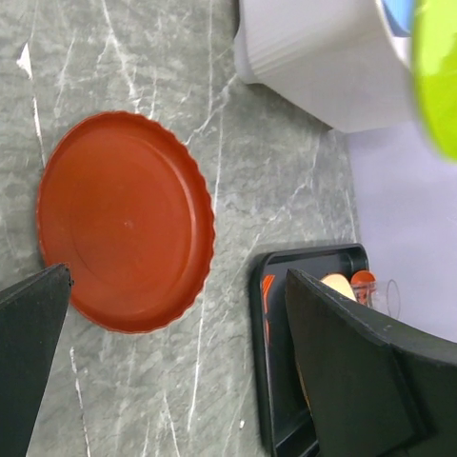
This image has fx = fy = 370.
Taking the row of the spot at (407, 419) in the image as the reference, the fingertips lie above it.
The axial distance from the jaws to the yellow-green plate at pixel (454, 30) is 0.163 m.
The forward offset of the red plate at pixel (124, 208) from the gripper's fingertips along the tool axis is 0.126 m.
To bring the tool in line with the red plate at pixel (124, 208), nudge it left.
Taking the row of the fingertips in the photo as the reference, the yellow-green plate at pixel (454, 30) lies above it.
